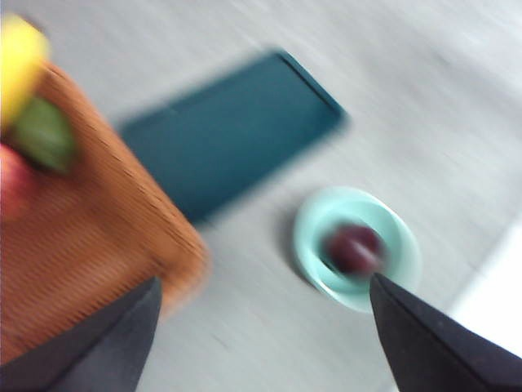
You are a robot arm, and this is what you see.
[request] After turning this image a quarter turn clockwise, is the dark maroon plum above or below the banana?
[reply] below
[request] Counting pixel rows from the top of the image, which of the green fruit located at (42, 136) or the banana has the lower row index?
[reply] the banana
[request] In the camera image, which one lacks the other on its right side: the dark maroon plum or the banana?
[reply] the dark maroon plum
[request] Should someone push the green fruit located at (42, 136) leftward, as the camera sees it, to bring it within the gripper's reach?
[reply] no
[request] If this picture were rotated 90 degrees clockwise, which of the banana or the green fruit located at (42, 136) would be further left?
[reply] the green fruit
